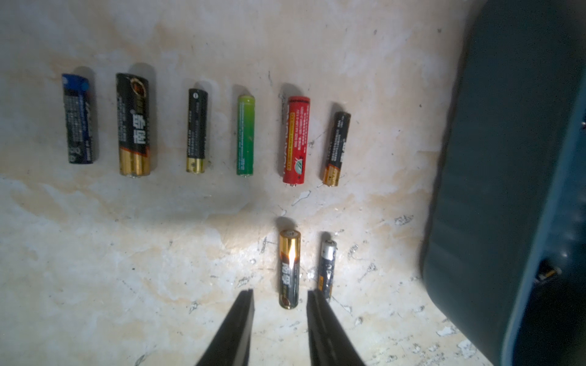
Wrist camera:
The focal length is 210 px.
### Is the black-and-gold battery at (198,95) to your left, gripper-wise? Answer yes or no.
yes

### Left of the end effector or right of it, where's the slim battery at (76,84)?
left

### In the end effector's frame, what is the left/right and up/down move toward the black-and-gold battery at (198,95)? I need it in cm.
left 4.7 cm / up 7.8 cm

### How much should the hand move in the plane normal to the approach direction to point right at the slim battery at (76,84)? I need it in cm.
left 10.5 cm / up 8.3 cm

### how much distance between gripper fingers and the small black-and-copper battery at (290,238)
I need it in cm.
3.9 cm

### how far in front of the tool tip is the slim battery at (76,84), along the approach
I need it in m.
0.050 m

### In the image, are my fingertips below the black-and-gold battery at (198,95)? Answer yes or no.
yes

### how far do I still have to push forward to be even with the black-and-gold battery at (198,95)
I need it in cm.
5.6 cm

